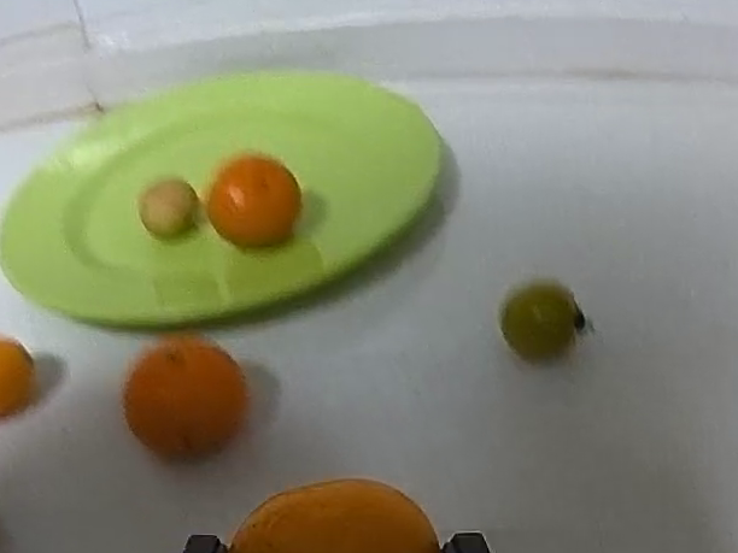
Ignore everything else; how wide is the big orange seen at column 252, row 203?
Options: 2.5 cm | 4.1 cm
4.1 cm
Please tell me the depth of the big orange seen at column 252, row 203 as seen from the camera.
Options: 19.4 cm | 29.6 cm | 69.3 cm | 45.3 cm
29.6 cm
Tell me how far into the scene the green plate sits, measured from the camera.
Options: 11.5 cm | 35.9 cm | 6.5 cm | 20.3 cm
35.9 cm
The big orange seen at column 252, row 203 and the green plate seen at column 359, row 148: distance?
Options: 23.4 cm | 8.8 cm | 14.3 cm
8.8 cm
